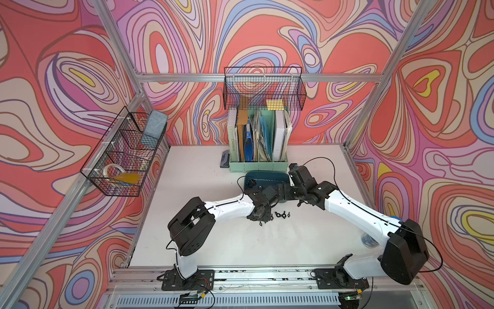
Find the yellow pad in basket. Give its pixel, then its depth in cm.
(128, 178), 68.2 cm
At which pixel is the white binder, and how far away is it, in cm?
(279, 126), 93.8 cm
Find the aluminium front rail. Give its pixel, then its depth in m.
(290, 288), 0.741 m
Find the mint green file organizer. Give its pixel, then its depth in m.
(260, 145), 0.965 m
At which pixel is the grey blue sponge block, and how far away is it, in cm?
(156, 124), 82.2 cm
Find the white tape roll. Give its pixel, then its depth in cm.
(110, 165), 70.6 cm
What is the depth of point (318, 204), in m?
0.59
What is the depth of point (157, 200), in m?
0.99
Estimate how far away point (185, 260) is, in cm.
55.1
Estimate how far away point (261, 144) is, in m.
0.96
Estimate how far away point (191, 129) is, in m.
1.17
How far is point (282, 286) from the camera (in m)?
0.74
